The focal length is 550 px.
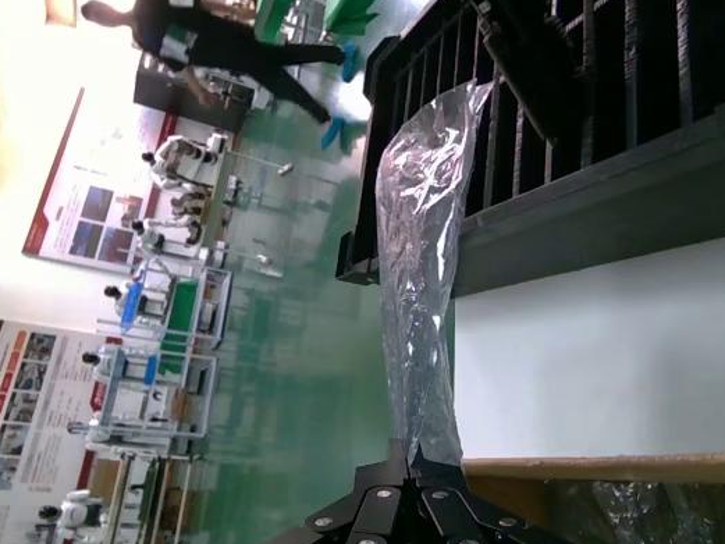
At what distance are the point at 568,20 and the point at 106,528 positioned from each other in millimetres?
6719

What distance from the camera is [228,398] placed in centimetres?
573.0

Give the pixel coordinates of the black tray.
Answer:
(611,52)

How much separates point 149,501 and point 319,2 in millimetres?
5433

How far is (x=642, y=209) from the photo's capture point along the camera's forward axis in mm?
377

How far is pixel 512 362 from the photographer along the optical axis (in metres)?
0.592

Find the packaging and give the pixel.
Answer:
(416, 262)

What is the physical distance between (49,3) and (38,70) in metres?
0.956

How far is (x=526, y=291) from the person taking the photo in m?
0.599

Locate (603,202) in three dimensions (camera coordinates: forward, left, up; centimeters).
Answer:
(36.8, -16.6, 4.8)

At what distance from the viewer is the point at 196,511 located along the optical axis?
5886mm

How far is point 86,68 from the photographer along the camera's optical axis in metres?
7.969

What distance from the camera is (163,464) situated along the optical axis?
6.081 meters

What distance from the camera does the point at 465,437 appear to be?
63.6 centimetres

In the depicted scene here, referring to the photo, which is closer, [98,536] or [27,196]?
[98,536]

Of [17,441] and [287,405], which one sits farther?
[17,441]

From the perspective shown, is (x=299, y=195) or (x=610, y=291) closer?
(x=610, y=291)

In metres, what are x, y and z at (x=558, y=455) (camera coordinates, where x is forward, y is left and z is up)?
(0.504, -0.183, -0.171)

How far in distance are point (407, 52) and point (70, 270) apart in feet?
25.443
